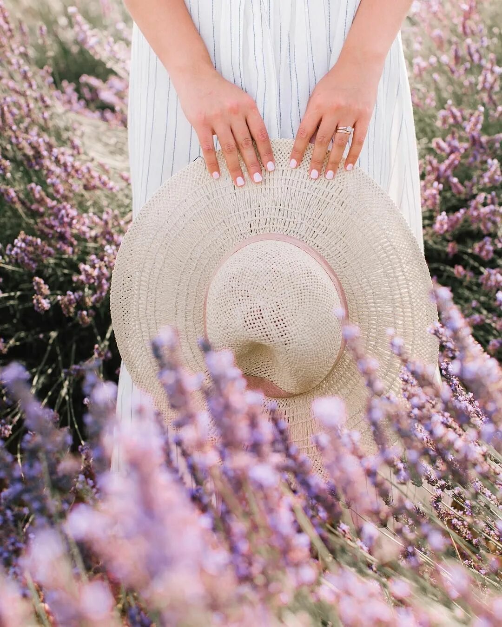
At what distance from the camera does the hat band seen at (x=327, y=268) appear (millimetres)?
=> ~1248 millimetres
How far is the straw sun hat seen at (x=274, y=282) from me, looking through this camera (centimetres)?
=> ~117.9 centimetres
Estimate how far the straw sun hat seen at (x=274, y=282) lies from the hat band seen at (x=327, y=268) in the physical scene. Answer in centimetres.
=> ~10.0 centimetres
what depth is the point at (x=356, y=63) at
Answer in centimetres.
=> ~127.6 centimetres
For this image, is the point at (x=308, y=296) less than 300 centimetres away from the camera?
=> yes
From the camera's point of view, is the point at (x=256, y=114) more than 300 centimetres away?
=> no
